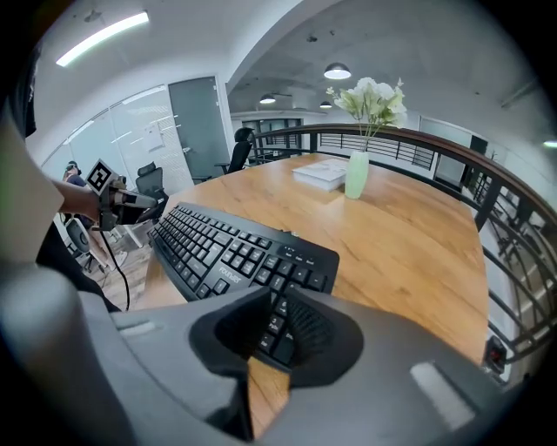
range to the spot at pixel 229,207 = 36.9 centimeters
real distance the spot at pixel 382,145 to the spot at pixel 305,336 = 607.4 centimeters
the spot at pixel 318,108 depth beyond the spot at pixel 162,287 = 448.8 centimeters
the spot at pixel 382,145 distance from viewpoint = 374.2 centimeters
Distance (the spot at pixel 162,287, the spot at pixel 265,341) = 21.0 centimeters
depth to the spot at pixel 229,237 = 20.0 centimeters
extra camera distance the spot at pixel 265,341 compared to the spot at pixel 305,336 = 2.7 centimeters
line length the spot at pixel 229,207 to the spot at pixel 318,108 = 689.9 centimeters
